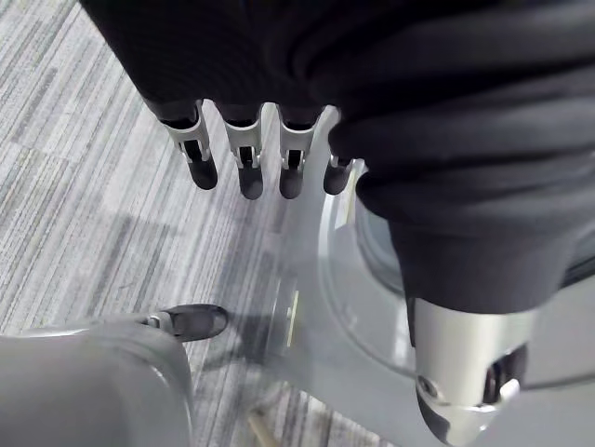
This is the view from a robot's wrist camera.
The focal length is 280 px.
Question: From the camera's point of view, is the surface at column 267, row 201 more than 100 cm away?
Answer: No

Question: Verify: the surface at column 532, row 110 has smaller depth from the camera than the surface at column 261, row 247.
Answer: Yes

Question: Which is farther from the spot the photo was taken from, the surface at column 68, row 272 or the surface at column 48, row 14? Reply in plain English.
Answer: That's the surface at column 48, row 14.

